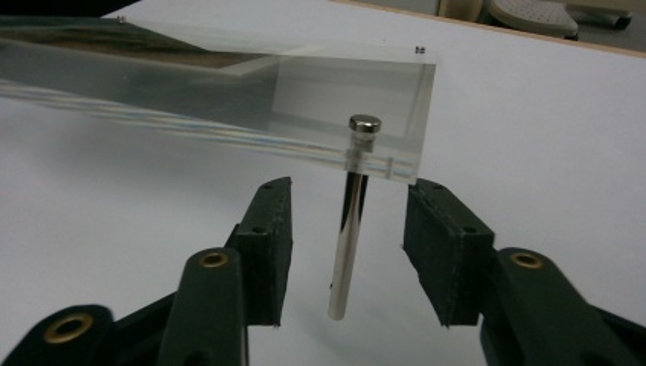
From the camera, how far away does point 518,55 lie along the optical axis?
26.9 cm

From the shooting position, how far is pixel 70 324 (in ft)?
0.179

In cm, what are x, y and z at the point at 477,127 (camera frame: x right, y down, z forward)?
(9.9, -3.5, 21.1)

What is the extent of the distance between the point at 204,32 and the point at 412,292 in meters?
0.327

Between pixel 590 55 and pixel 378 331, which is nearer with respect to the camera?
pixel 378 331

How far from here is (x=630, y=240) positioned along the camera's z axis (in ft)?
0.494

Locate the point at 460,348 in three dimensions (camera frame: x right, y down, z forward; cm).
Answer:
(5.2, 6.3, 12.4)

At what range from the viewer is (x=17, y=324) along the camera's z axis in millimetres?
141

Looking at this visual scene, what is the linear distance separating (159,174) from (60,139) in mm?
95

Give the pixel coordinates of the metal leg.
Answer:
(345,252)

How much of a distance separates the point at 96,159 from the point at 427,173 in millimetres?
208

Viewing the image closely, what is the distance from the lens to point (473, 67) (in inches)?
10.25

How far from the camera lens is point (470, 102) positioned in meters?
0.229

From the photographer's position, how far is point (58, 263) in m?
0.162

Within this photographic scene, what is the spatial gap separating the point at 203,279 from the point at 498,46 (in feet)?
1.019

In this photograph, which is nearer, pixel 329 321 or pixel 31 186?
pixel 329 321

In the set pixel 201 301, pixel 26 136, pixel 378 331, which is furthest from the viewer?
pixel 26 136

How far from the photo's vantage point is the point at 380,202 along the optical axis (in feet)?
0.574
